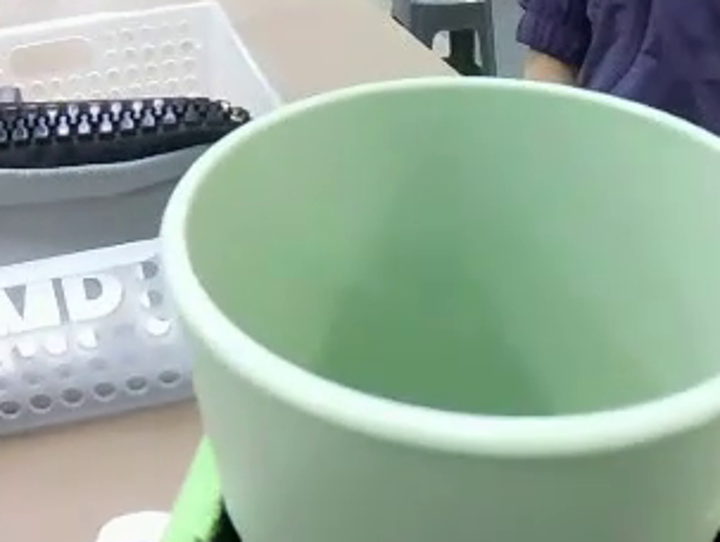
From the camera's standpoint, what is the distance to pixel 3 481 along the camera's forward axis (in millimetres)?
263

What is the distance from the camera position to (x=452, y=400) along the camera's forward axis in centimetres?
14.8

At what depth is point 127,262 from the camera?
0.259 m

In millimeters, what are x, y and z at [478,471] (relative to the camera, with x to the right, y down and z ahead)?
(10, 17, 69)

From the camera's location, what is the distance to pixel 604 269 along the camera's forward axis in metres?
0.127

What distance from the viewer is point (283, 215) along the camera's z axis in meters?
0.119

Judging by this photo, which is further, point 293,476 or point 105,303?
point 105,303

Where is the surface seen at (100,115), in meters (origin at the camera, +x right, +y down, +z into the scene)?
(-0.085, -0.049, 0.271)

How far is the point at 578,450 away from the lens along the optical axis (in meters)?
0.067

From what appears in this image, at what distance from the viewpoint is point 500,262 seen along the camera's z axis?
13.5 centimetres

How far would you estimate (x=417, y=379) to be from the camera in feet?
0.476

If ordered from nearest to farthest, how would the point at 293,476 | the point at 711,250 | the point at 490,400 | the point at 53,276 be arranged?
the point at 293,476 < the point at 711,250 < the point at 490,400 < the point at 53,276

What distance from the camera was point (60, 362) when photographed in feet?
0.888

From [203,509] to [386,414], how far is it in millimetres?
54

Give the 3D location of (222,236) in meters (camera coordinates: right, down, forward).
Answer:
(-0.017, -0.004, 0.108)

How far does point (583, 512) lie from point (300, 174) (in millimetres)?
64

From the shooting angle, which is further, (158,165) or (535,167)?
(158,165)

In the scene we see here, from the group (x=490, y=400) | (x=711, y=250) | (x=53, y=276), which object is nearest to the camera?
(x=711, y=250)

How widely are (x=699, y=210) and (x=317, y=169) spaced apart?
5.3 cm

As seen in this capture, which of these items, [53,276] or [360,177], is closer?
[360,177]

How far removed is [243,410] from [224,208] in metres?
0.035
